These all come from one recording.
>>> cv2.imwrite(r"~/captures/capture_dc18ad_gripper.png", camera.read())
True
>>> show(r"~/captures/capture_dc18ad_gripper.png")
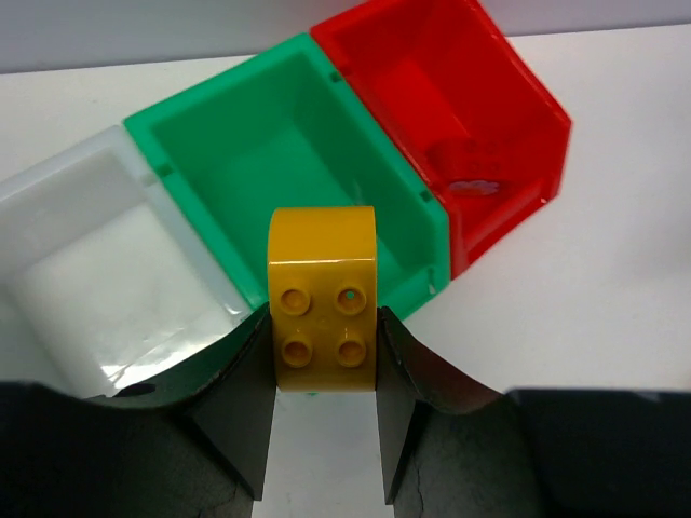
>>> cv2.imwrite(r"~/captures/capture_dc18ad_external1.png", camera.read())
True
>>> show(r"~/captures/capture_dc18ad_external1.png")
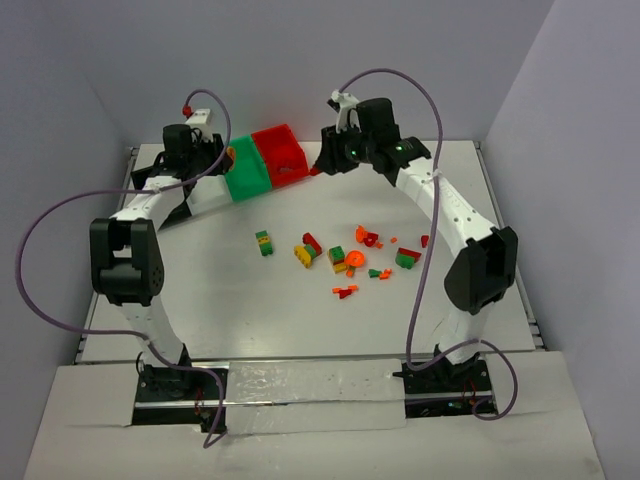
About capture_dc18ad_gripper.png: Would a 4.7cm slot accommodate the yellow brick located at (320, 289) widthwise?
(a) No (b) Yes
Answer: (b)
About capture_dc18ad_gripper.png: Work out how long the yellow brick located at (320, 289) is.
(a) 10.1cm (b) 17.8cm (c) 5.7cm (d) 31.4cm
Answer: (c)
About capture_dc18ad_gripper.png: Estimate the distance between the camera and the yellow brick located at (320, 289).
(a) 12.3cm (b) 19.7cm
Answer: (a)
